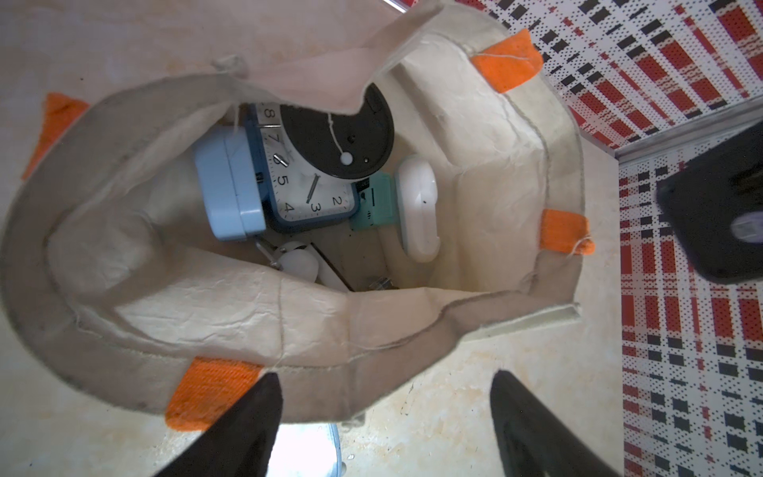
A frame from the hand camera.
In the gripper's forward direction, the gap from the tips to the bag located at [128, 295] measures seven centimetres.
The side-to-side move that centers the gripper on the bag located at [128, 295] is sixteen centimetres to the left.
